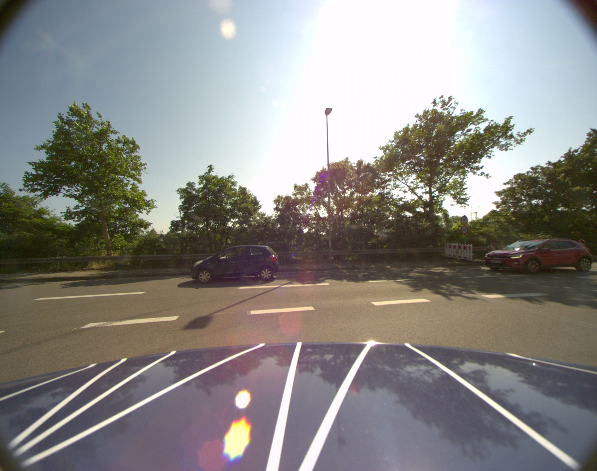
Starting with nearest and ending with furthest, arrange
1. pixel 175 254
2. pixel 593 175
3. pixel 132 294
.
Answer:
pixel 132 294 → pixel 175 254 → pixel 593 175

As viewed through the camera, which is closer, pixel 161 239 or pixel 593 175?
pixel 161 239

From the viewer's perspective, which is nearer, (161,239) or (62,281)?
(62,281)

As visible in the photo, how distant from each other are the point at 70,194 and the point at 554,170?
39.1 m

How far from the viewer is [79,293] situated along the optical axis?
7.78 m

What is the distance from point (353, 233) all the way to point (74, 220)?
19.9m

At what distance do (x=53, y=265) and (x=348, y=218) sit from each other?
67.1 feet

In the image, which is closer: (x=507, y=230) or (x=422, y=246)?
(x=422, y=246)

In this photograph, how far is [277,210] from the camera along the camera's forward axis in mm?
16911

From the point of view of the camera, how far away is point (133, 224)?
17.7 m

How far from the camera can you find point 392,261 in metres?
14.5

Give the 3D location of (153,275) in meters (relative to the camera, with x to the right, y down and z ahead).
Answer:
(-7.74, 2.00, 11.05)

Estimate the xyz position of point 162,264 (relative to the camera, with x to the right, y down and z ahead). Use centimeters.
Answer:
(-852, 165, 1305)

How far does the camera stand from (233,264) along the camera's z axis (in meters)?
8.54

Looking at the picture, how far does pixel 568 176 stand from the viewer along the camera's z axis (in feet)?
62.6

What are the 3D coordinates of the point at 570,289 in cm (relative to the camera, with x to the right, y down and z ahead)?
(882, 167, 682)

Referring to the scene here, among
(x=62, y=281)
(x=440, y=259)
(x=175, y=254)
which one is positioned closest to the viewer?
(x=62, y=281)

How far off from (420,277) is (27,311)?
13637 millimetres

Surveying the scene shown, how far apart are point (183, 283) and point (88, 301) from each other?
3207 millimetres

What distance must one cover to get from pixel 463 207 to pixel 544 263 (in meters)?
9.44

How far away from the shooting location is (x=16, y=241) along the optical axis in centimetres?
1218

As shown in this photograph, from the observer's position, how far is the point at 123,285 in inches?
360

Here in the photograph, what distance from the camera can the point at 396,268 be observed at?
494 inches
